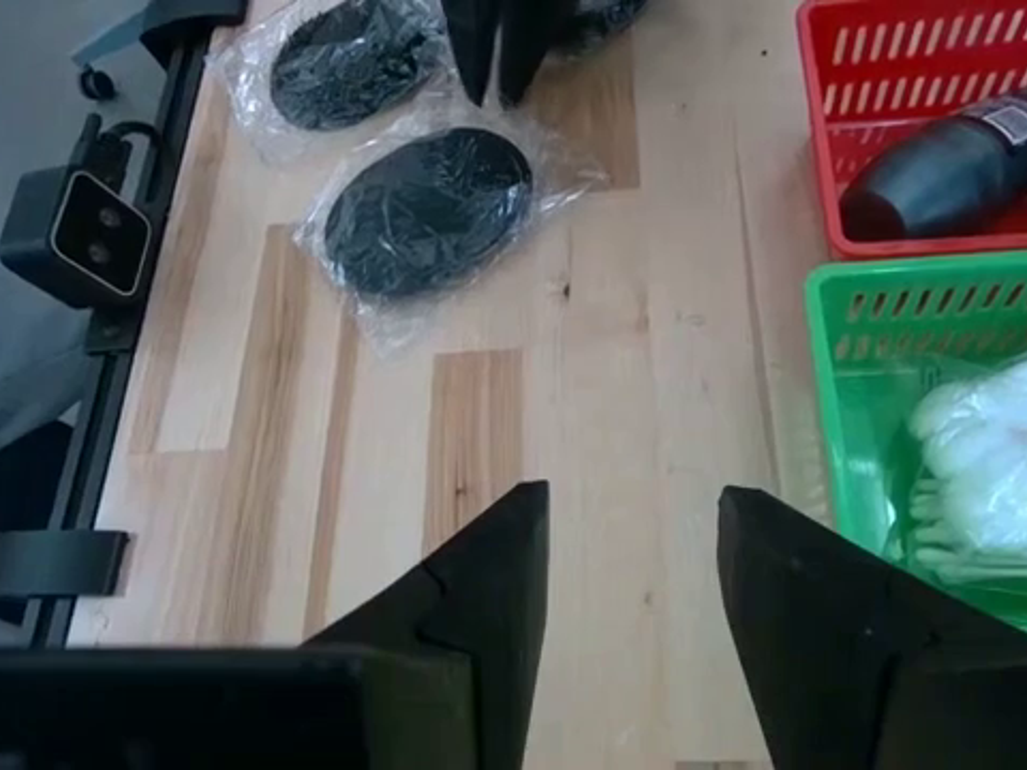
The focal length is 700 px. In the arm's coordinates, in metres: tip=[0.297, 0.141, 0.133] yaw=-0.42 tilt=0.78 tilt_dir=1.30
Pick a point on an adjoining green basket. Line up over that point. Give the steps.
Adjoining green basket: at (906, 311)
Going straight down, the gripper lands at: (658, 607)
Gap right in the picture ≈ 0.088 m
Gap up in the picture ≈ 0.090 m
Picture right, in the arm's axes = (cos(yaw), sin(yaw)) = (cos(-0.42), sin(-0.42)) = (0.913, -0.408)
Picture up, in the arm's axes = (-sin(yaw), cos(yaw)) = (0.408, 0.913)
Move = gap right × picture right + gap up × picture up = 0.088 × (0.913, -0.408) + 0.090 × (0.408, 0.913) = (0.117, 0.046) m
New position = tip + move = (0.297, 0.141) + (0.117, 0.046) = (0.414, 0.187) m
Length of the move = √(0.117² + 0.046²) = 0.126 m
Lined up before the move (within 0.02 m)? 0.126 ≥ 0.02, so no
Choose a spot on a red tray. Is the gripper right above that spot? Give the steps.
Red tray: at (906, 56)
Going straight down, the gripper lands at: (658, 607)
Gap right in the picture ≈ 0.110 m
Gap up in the picture ≈ 0.205 m
Picture right, in the arm's axes = (cos(yaw), sin(yaw)) = (cos(-0.42), sin(-0.42)) = (0.913, -0.408)
Picture up, in the arm's axes = (-sin(yaw), cos(yaw)) = (0.408, 0.913)
Move = gap right × picture right + gap up × picture up = 0.110 × (0.913, -0.408) + 0.205 × (0.408, 0.913) = (0.184, 0.142) m
New position = tip + move = (0.297, 0.141) + (0.184, 0.142) = (0.481, 0.283) m
Length of the move = √(0.184² + 0.142²) = 0.232 m
Lined up (within 0.02 m)? 0.232 ≥ 0.02, so no
